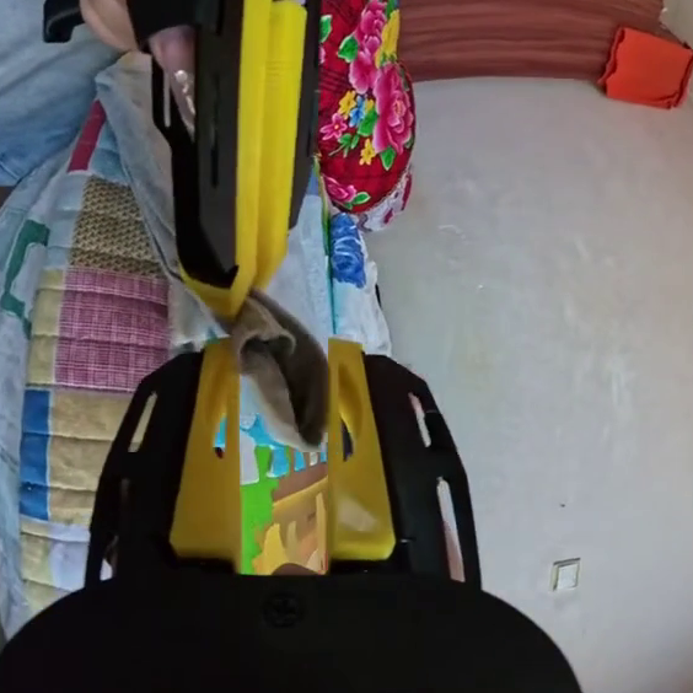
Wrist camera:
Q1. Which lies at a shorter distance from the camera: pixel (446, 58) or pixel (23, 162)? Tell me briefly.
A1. Pixel (23, 162).

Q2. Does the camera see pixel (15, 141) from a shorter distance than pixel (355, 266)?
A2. Yes

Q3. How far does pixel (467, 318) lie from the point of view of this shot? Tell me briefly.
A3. It's 118.5 centimetres away.

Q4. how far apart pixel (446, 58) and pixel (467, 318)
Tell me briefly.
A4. approx 115.9 centimetres

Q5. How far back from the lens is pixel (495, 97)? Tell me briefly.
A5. About 128.8 centimetres from the camera.

